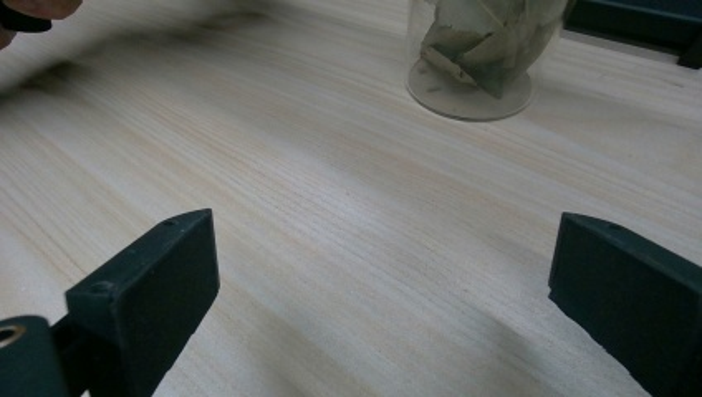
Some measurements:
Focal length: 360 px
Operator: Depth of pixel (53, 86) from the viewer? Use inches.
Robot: Approximately 8.1 in
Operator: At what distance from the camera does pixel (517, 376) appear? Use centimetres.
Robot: Approximately 10.2 cm
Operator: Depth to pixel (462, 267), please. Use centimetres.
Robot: Approximately 12.3 cm
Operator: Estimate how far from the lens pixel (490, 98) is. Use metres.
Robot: Approximately 0.159 m
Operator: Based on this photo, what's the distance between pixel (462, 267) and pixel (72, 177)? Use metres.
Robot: Approximately 0.171 m
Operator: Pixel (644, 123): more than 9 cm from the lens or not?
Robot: Yes
